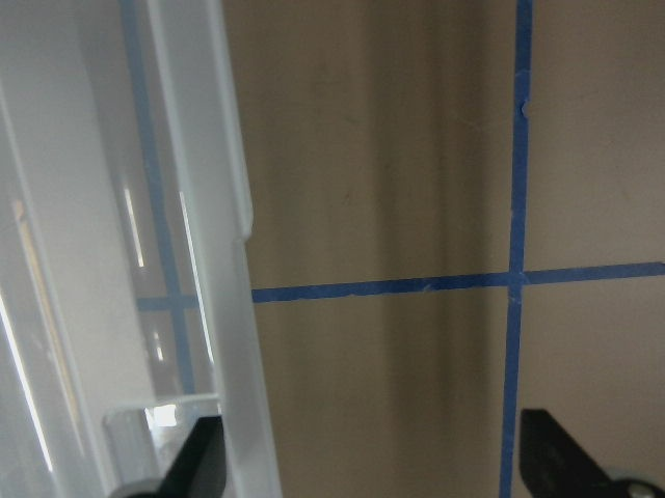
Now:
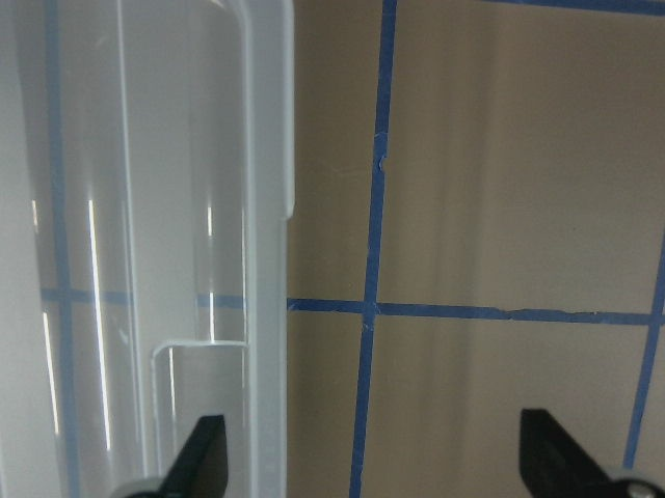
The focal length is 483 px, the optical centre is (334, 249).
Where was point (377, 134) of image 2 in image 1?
[518, 73]
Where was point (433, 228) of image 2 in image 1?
[587, 179]
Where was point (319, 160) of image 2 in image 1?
[450, 113]
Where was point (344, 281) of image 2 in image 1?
[485, 252]
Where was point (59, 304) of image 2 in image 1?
[171, 313]
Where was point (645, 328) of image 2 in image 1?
out of view
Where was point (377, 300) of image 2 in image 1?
[524, 268]
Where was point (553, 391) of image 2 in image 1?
out of view
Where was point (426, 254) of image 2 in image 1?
[580, 210]
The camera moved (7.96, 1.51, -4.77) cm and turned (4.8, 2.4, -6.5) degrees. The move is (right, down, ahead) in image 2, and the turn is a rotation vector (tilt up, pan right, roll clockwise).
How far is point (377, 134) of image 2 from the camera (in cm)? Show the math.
In image 1: (518, 73)
Lens distortion: small
Without the rotation = (518, 73) rotated by (-4.8, -2.4, 6.5) degrees = (507, 140)
Parallax in x = 507 - 377 = 130 px
Pixels from centre = 507 - 334 = 173 px
Depth = (focal length * move right - pixels from centre * move ahead) / parallax = (483 * 7.96 - 173 * (-4.77)) / 130 = (3844.68 - (-825.21)) / 130 = 4669.89 / 130 = 35.9 cm
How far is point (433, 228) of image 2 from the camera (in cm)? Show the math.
In image 1: (587, 179)
Lens distortion: small
Without the rotation = (587, 179) rotated by (-4.8, -2.4, 6.5) degrees = (564, 248)
Parallax in x = 564 - 433 = 131 px
Pixels from centre = 564 - 334 = 230 px
Depth = (focal length * move right - pixels from centre * move ahead) / parallax = (483 * 7.96 - 230 * (-4.77)) / 131 = (3844.68 - (-1097.1)) / 131 = 4941.78 / 131 = 37.7 cm
